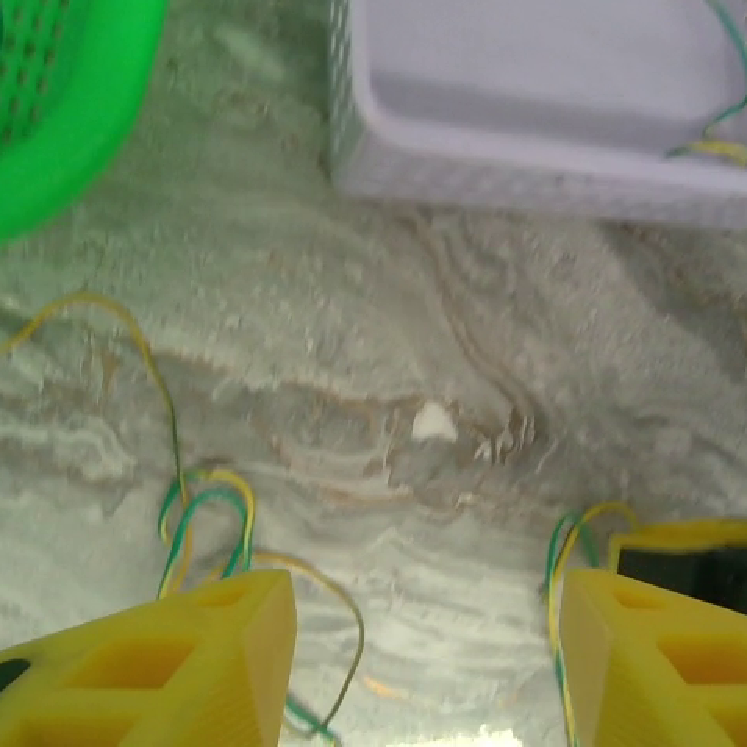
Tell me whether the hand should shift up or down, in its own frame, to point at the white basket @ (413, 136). Up
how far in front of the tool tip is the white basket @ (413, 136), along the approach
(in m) 0.139 m
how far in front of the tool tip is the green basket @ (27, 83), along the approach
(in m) 0.181 m
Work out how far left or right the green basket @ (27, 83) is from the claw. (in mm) Left 150 mm
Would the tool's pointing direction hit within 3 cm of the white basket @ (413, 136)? No
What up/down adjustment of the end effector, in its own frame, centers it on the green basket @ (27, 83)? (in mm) Up 72 mm
